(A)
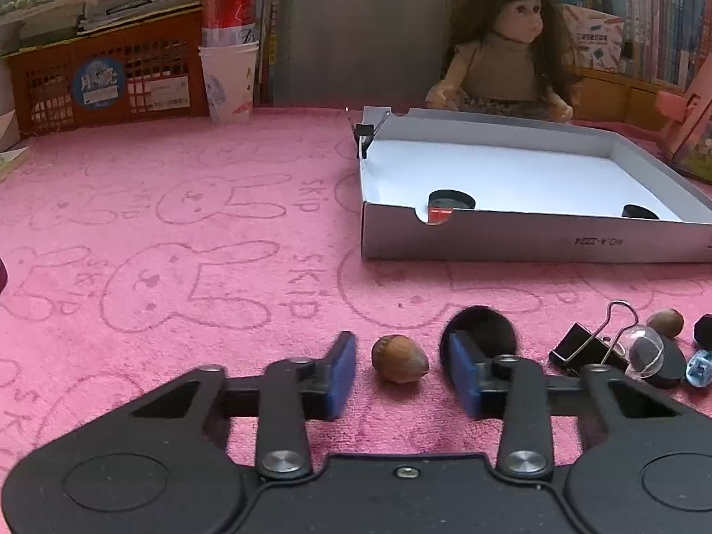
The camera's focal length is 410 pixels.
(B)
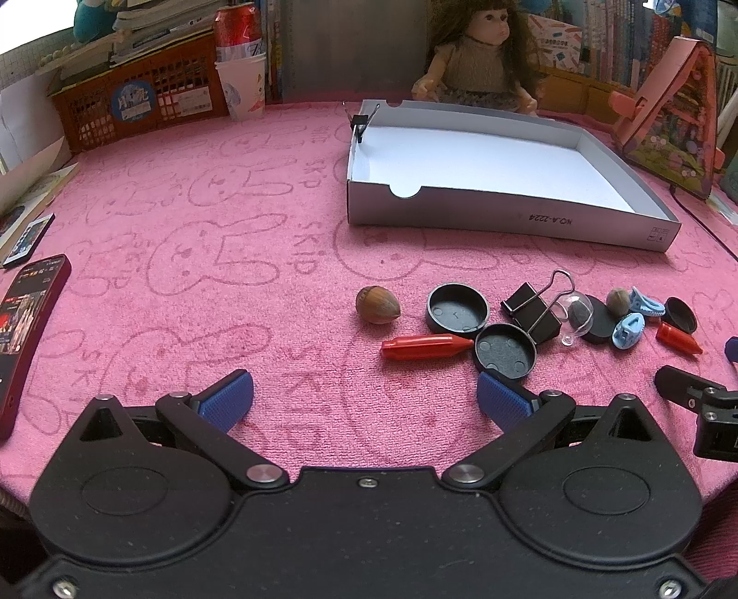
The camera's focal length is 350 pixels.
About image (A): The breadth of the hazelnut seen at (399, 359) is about 23 mm.
